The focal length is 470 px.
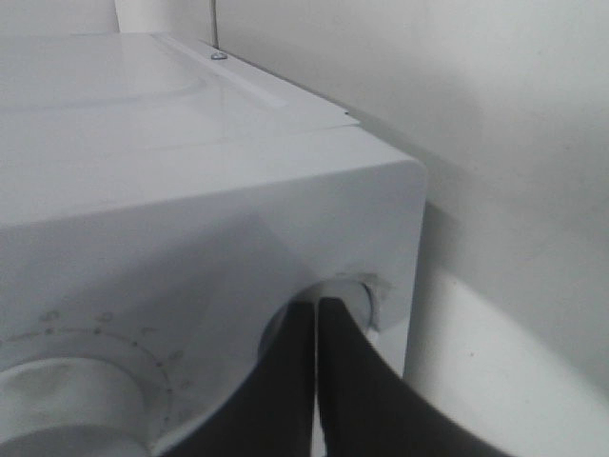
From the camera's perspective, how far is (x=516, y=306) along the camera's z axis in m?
0.123

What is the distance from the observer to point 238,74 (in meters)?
0.211

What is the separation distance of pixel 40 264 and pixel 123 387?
0.097 ft

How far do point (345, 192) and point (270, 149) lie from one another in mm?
25

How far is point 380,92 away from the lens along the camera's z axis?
16.7 cm

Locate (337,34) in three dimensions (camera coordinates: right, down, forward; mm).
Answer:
(13, -70, 191)

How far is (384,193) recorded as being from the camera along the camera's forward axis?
0.115m

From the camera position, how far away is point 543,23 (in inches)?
4.24

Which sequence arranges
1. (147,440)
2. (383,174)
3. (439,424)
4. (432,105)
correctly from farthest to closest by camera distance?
(432,105) > (383,174) > (147,440) > (439,424)

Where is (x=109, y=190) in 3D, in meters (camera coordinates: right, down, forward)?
(-0.039, -0.004, 0.095)

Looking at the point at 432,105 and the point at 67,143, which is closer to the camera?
the point at 67,143

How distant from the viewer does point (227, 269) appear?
0.103 m

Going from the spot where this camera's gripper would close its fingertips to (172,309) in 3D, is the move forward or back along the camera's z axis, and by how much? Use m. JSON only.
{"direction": "back", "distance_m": 0.020}

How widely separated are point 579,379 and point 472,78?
0.078 meters

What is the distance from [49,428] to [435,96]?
0.124 meters

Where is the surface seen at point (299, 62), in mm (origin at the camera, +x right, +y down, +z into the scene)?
(-3, -70, 224)

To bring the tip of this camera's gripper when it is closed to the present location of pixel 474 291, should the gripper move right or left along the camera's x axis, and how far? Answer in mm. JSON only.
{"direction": "right", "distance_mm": 48}

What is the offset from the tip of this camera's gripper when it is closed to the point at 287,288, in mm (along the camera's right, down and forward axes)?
(-4, -13, -9)

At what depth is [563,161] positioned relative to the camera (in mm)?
106

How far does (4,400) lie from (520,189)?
11.7 centimetres

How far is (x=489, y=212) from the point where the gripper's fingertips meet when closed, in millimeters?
58

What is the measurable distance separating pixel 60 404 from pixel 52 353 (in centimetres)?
1.1

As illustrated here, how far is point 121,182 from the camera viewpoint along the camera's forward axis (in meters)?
0.099

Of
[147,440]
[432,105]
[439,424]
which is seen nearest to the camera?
[439,424]

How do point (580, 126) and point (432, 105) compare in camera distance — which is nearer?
point (580, 126)

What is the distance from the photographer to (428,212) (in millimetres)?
150

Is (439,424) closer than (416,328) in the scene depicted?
Yes
